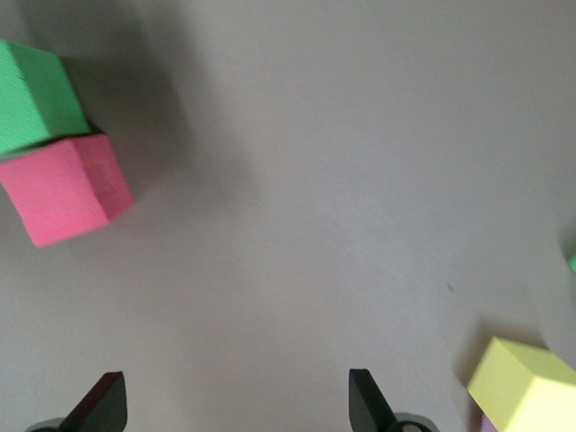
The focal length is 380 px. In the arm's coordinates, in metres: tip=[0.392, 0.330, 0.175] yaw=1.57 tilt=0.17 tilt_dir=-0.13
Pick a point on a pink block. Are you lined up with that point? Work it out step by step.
Pink block: at (66, 187)
Spot straight below the gripper: (252, 249)
Gap right in the image: about -0.125 m
Gap up in the image: about 0.065 m
Image right, in the arm's axes = (cos(yaw), sin(yaw)) = (cos(1.57), sin(1.57)) = (0.001, 1.000)
Image up, in the arm's axes = (-sin(yaw), cos(yaw)) = (-1.000, 0.001)
Move = gap right * image right + gap up * image up = -0.125 * (0.001, 1.000) + 0.065 * (-1.000, 0.001) = (-0.065, -0.125) m
New position = tip + move = (0.392, 0.330) + (-0.065, -0.125) = (0.327, 0.205) m
Length of the move = sqrt((-0.065)^2 + (-0.125)^2) = 0.141 m
Lined up (within 0.02 m)? 0.141 >= 0.02, so no
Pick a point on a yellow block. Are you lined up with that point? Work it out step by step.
Yellow block: at (522, 385)
Spot straight below the gripper: (252, 249)
Gap right in the image: about 0.225 m
Gap up in the image: about -0.105 m
Image right, in the arm's axes = (cos(yaw), sin(yaw)) = (cos(1.57), sin(1.57)) = (0.001, 1.000)
Image up, in the arm's axes = (-sin(yaw), cos(yaw)) = (-1.000, 0.001)
Move = gap right * image right + gap up * image up = 0.225 * (0.001, 1.000) + (-0.105) * (-1.000, 0.001) = (0.105, 0.225) m
New position = tip + move = (0.392, 0.330) + (0.105, 0.225) = (0.497, 0.555) m
Length of the move = sqrt(0.105^2 + 0.225^2) = 0.248 m
Lined up (within 0.02 m)? 0.248 >= 0.02, so no
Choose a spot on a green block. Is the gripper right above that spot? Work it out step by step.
Green block: at (11, 101)
Spot straight below the gripper: (252, 249)
Gap right in the image: about -0.152 m
Gap up in the image: about 0.122 m
Image right, in the arm's axes = (cos(yaw), sin(yaw)) = (cos(1.57), sin(1.57)) = (0.001, 1.000)
Image up, in the arm's axes = (-sin(yaw), cos(yaw)) = (-1.000, 0.001)
Move = gap right * image right + gap up * image up = -0.152 * (0.001, 1.000) + 0.122 * (-1.000, 0.001) = (-0.122, -0.152) m
New position = tip + move = (0.392, 0.330) + (-0.122, -0.152) = (0.270, 0.178) m
Length of the move = sqrt((-0.122)^2 + (-0.152)^2) = 0.195 m
Lined up (within 0.02 m)? 0.195 >= 0.02, so no
